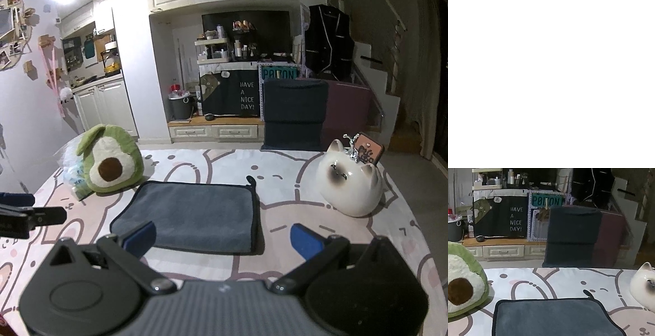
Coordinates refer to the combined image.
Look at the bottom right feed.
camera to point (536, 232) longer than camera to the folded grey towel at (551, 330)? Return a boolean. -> true
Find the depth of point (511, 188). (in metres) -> Close to 1.918 m.
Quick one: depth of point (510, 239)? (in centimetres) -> It's about 213.4 cm away.
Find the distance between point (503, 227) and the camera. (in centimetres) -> Around 205.6 cm.
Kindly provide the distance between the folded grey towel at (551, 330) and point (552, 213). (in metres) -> Best guess: 0.883 m.
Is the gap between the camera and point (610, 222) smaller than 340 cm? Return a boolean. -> true
